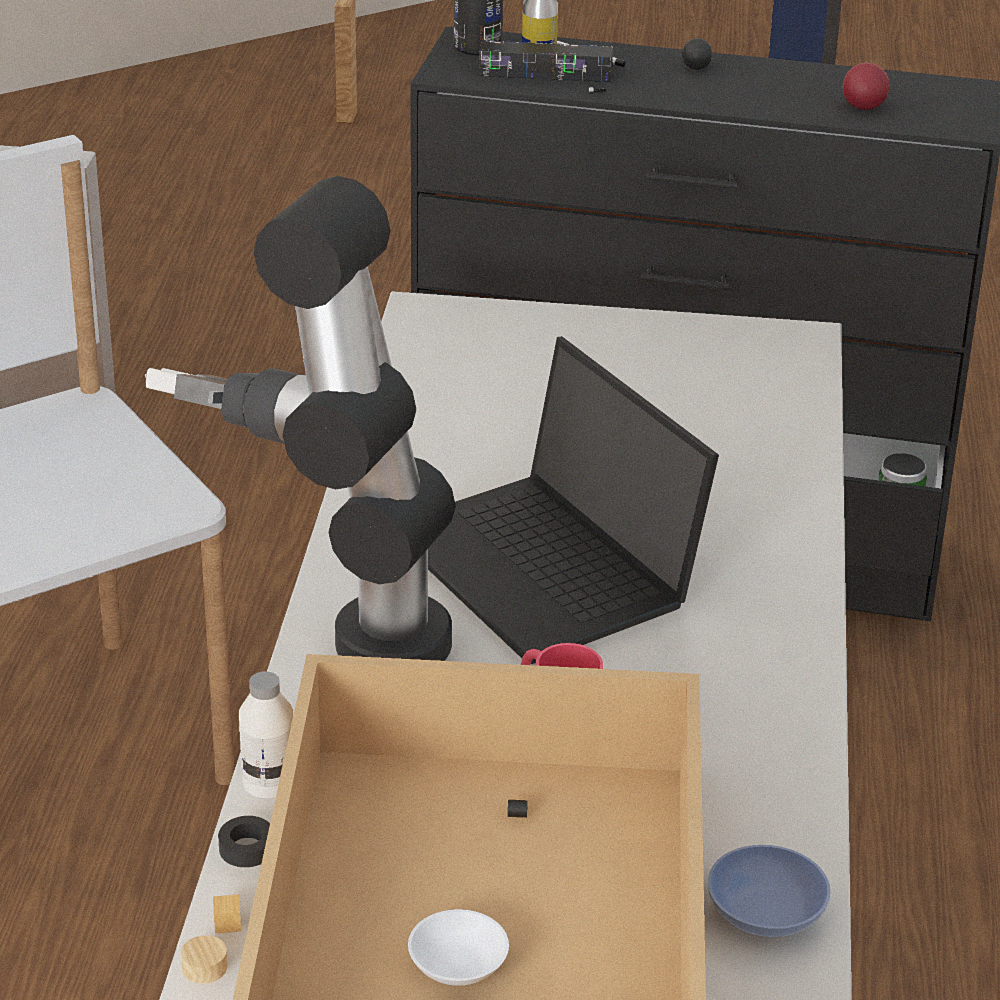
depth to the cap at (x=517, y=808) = 2.34 m
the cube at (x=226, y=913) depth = 2.20 m
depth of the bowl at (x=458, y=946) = 2.19 m
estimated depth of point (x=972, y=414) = 4.27 m
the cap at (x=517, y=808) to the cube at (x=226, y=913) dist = 0.32 m
